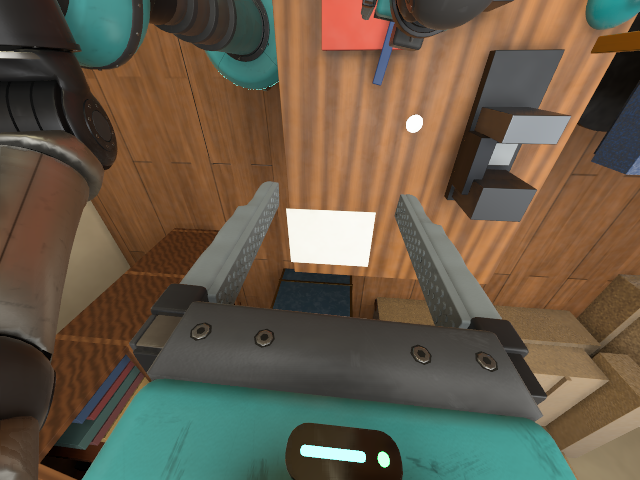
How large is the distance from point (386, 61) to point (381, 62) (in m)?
0.01

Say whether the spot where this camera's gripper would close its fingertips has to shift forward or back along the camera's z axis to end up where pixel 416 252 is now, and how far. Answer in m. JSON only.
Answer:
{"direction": "back", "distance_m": 0.043}

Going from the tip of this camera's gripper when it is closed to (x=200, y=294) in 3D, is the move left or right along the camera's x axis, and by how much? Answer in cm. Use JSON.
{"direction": "left", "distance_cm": 5.0}

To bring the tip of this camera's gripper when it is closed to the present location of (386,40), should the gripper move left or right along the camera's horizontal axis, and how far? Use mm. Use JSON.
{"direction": "right", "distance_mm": 121}

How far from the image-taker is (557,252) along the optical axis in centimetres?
162.3

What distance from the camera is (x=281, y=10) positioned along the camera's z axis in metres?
0.50

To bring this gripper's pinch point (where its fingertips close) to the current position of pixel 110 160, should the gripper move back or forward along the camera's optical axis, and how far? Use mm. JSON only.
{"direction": "forward", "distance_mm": 144}

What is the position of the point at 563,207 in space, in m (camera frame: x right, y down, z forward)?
(1.457, -0.194, 1.445)

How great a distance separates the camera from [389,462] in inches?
1.54

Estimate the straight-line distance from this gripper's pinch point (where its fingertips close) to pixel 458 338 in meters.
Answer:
0.12

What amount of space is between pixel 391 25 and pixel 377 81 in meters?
0.09

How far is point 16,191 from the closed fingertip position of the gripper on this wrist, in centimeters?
26.2

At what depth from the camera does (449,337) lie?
61 millimetres

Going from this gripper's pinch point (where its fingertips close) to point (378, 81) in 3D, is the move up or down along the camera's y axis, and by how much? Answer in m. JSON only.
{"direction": "up", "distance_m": 0.317}

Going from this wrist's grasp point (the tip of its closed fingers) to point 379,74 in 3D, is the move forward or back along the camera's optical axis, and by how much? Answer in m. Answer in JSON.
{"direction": "forward", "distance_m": 0.352}

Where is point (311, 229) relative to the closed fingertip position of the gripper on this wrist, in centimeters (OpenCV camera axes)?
(-4.0, -0.7, 63.2)

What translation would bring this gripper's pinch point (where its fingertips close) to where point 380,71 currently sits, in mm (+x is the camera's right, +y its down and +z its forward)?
(117, -331, 349)

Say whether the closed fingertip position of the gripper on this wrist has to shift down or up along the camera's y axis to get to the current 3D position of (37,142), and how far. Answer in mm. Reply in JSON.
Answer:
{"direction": "up", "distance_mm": 63}

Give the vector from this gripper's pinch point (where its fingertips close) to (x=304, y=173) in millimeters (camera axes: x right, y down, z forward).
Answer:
(-57, -163, 529)
